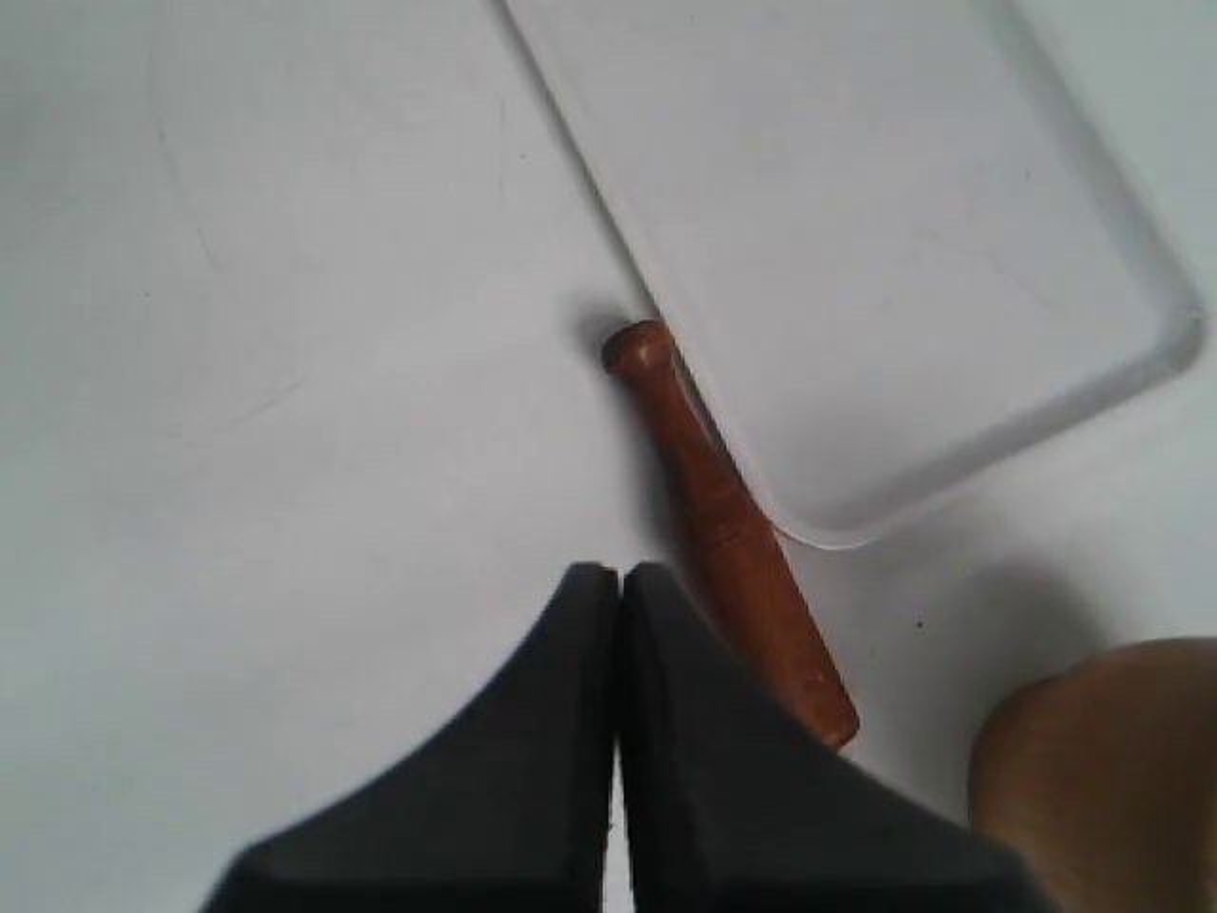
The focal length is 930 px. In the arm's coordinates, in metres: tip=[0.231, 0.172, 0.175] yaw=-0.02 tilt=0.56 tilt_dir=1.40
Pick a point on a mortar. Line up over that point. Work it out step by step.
Mortar: pixel (1113, 780)
Going straight down, the gripper lands at: (544, 629)
Gap right in the image: about 0.139 m
Gap up in the image: about -0.031 m
Image right, in the arm's axes = (cos(yaw), sin(yaw)) = (cos(-0.02), sin(-0.02)) = (1.000, -0.020)
Image up, in the arm's axes = (-sin(yaw), cos(yaw)) = (0.020, 1.000)
Move = gap right * image right + gap up * image up = 0.139 * (1.000, -0.020) + (-0.031) * (0.020, 1.000) = (0.138, -0.034) m
Goal = tip + move = (0.231, 0.172) + (0.138, -0.034) = (0.369, 0.138) m
Length of the move = sqrt(0.138^2 + (-0.034)^2) = 0.142 m
Lined up already (within 0.02 m)? 0.142 >= 0.02, so no
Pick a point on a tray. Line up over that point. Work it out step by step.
Tray: pixel (856, 229)
Going straight down, the gripper lands at: (544, 629)
Gap right in the image: about 0.115 m
Gap up in the image: about 0.151 m
Image right, in the arm's axes = (cos(yaw), sin(yaw)) = (cos(-0.02), sin(-0.02)) = (1.000, -0.020)
Image up, in the arm's axes = (-sin(yaw), cos(yaw)) = (0.020, 1.000)
Move = gap right * image right + gap up * image up = 0.115 * (1.000, -0.020) + 0.151 * (0.020, 1.000) = (0.118, 0.149) m
Goal = tip + move = (0.231, 0.172) + (0.118, 0.149) = (0.349, 0.321) m
Length of the move = sqrt(0.118^2 + 0.149^2) = 0.190 m
Lined up already (within 0.02 m)? 0.190 >= 0.02, so no
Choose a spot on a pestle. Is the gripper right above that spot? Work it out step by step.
Pestle: pixel (727, 535)
Going straight down, the gripper lands at: (544, 629)
Gap right in the image: about 0.055 m
Gap up in the image: about 0.031 m
Image right, in the arm's axes = (cos(yaw), sin(yaw)) = (cos(-0.02), sin(-0.02)) = (1.000, -0.020)
Image up, in the arm's axes = (-sin(yaw), cos(yaw)) = (0.020, 1.000)
Move = gap right * image right + gap up * image up = 0.055 * (1.000, -0.020) + 0.031 * (0.020, 1.000) = (0.056, 0.030) m
Goal = tip + move = (0.231, 0.172) + (0.056, 0.030) = (0.287, 0.202) m
Length of the move = sqrt(0.056^2 + 0.030^2) = 0.064 m
Lined up (within 0.02 m)? 0.064 >= 0.02, so no
